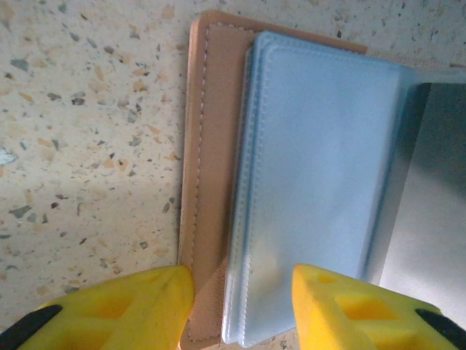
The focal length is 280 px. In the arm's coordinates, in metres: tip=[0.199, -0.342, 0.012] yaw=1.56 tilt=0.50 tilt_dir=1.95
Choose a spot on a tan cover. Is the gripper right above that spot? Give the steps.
Tan cover: at (222, 36)
Going straight down, the gripper lands at: (236, 278)
Error right in the image ~ -0.003 m
Error up in the image ~ 0.073 m
Image right, in the arm's axes = (cos(yaw), sin(yaw)) = (cos(1.56), sin(1.56)) = (0.011, 1.000)
Image up, in the arm's axes = (-sin(yaw), cos(yaw)) = (-1.000, 0.011)
Move = error right * image right + error up * image up = -0.003 * (0.011, 1.000) + 0.073 * (-1.000, 0.011) = (-0.073, -0.002) m
New position = tip + move = (0.199, -0.342) + (-0.073, -0.002) = (0.126, -0.344) m
Distance to move = sqrt((-0.073)**2 + (-0.002)**2) = 0.073 m
Lined up (within 0.02 m)? 0.073 >= 0.02, so no
